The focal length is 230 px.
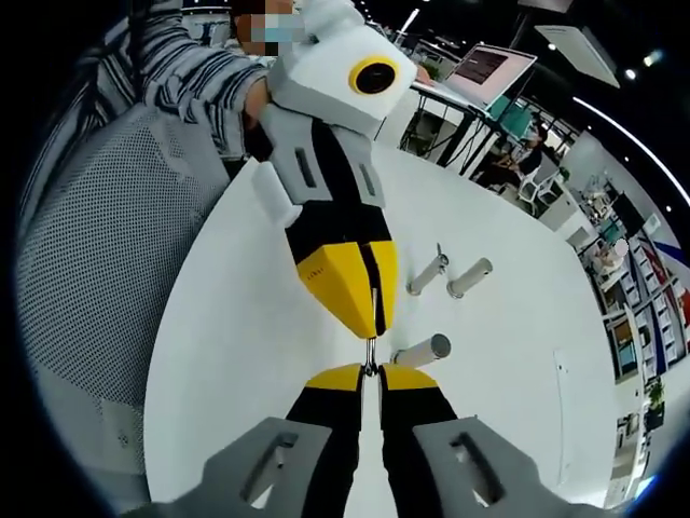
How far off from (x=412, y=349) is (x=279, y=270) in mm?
145

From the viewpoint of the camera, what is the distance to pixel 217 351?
155 mm

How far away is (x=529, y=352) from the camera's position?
0.861 ft

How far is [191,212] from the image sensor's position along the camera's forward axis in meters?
0.216

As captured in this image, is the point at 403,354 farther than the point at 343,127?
Yes

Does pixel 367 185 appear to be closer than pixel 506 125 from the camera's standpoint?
Yes

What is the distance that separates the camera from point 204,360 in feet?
0.479

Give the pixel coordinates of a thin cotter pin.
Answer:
(372, 350)

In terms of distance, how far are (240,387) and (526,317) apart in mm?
408

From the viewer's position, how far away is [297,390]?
0.162 metres

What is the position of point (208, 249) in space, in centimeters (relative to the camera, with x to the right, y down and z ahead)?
(-15.7, -1.5, 20.2)

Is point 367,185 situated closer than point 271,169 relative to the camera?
No

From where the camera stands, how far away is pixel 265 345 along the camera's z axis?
0.174 metres

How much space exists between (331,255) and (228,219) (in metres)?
0.201

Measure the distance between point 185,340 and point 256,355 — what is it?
2.67 inches

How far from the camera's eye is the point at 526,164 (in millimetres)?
1674

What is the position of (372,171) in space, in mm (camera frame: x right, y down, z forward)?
(9, -61, 141)

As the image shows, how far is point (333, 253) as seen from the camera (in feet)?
0.310
